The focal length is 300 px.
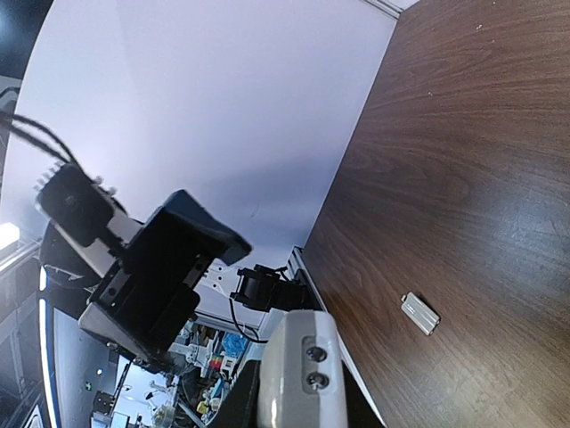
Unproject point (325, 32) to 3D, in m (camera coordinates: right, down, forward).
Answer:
(0.095, -0.469, 0.690)

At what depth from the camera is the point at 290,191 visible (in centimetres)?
77.3

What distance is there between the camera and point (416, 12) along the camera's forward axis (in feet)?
1.83

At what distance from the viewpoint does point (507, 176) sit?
0.25 metres

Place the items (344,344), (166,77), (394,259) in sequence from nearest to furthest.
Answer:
(394,259) → (344,344) → (166,77)

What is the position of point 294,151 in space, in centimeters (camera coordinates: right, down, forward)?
(1.3, -15.3, 74.8)

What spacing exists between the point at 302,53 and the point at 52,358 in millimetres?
5080

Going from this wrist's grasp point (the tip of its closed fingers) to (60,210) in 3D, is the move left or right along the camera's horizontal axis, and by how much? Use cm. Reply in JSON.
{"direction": "left", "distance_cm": 14.4}

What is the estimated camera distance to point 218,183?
743 millimetres

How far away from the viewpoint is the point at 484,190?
0.893ft

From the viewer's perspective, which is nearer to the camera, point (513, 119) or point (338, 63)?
point (513, 119)

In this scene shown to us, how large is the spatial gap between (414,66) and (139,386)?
428.0cm

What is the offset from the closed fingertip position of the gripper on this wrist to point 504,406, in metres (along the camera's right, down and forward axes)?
(0.170, 0.100, 0.071)

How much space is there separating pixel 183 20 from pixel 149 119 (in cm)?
27.1

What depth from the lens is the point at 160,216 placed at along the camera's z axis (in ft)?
0.65

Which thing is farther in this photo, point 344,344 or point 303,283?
point 303,283

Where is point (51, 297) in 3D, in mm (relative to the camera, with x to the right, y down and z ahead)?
(-742, 265, 712)

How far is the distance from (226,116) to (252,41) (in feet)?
0.67

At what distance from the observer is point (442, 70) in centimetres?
40.7

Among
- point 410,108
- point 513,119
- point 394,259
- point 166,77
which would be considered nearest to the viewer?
point 513,119

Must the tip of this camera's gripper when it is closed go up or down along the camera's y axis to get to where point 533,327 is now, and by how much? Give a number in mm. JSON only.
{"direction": "down", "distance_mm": 36}

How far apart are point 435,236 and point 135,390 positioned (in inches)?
163.07

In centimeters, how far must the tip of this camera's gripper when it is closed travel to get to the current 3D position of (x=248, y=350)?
90.0

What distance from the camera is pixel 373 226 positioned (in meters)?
0.48

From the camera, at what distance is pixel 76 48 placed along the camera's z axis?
0.59 metres

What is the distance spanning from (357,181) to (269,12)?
49.0 centimetres

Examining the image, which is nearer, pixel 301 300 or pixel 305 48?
pixel 301 300
